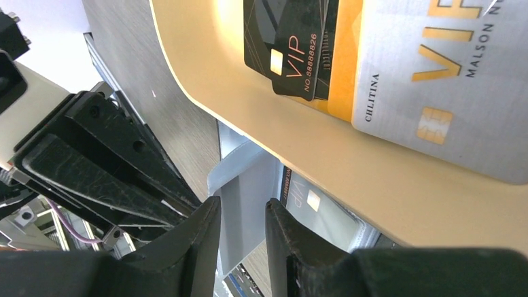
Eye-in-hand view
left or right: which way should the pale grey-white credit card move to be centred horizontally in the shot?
left

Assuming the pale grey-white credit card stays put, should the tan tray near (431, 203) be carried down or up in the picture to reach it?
up

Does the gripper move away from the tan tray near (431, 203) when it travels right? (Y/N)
N

